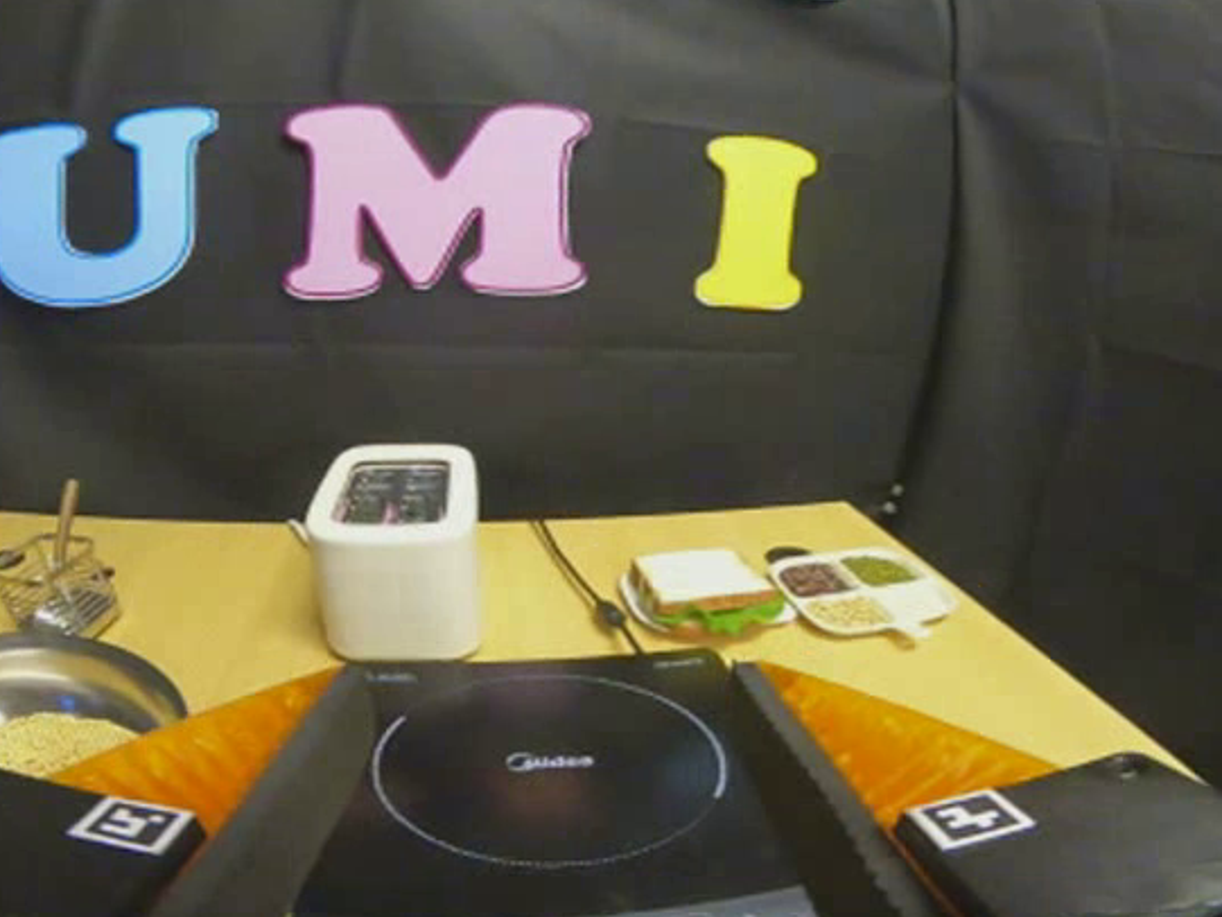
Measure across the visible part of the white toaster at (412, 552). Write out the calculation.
Real size ≈ 11.9 cm
Edges: (311, 557), (478, 550)
Apparent size = √((478 − 311)² + (557 − 550)²) = 167 px
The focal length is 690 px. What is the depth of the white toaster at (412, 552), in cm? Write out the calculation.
Depth = focal length × real size / apparent size = 690 × 11.9 / 167 = 49.2 cm
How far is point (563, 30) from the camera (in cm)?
69.6
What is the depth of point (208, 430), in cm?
83.6
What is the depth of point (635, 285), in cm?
84.5
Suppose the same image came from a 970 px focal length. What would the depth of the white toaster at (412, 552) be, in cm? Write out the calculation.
Depth = focal length × real size / apparent size = 970 × 11.9 / 167 = 69.1 cm
